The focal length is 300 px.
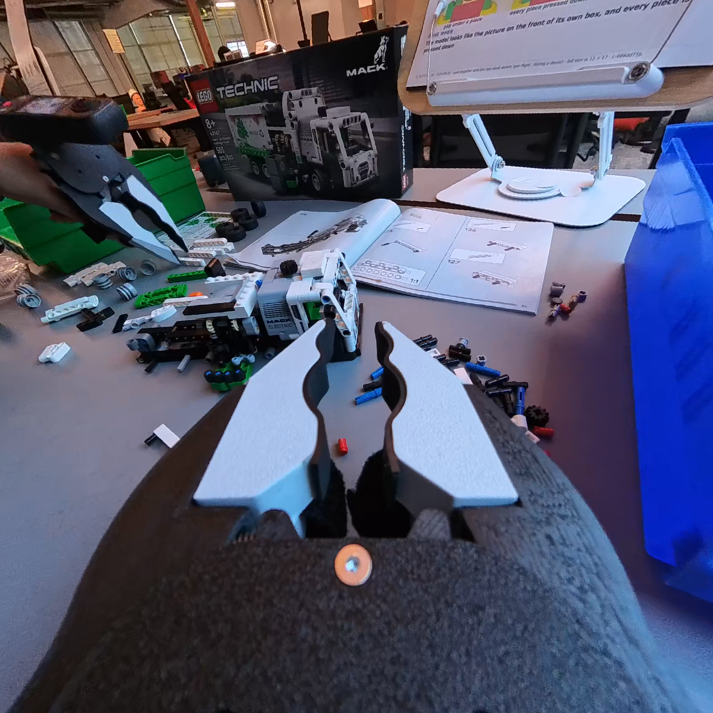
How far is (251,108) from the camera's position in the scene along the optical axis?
48.1 cm

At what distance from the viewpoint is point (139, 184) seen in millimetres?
381

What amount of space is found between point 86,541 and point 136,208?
38.8cm

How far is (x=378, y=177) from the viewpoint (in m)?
0.479

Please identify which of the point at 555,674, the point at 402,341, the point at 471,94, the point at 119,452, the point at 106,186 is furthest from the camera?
the point at 106,186

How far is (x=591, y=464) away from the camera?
164mm

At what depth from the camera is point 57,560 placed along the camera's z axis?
173 mm

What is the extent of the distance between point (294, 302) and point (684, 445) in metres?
0.208

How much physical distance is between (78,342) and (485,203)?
0.524 m

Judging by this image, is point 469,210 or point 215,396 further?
point 469,210

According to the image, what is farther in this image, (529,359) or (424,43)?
(424,43)

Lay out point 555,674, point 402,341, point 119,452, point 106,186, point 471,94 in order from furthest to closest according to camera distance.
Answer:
point 106,186
point 471,94
point 119,452
point 402,341
point 555,674

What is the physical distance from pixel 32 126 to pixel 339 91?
1.133 feet

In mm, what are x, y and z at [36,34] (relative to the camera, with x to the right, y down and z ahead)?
(-5026, -5048, 4765)

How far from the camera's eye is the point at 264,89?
45.4 cm

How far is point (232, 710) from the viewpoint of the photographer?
0.122ft

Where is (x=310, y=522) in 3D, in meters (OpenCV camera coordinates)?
(-0.025, 0.090, 0.165)

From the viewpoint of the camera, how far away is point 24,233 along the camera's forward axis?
1.370 feet

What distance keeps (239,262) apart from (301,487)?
0.384m

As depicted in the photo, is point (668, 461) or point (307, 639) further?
point (668, 461)

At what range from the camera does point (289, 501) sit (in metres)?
0.069

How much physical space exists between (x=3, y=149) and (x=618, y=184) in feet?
2.330

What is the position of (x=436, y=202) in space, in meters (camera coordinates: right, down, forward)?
(0.121, -0.232, 0.456)
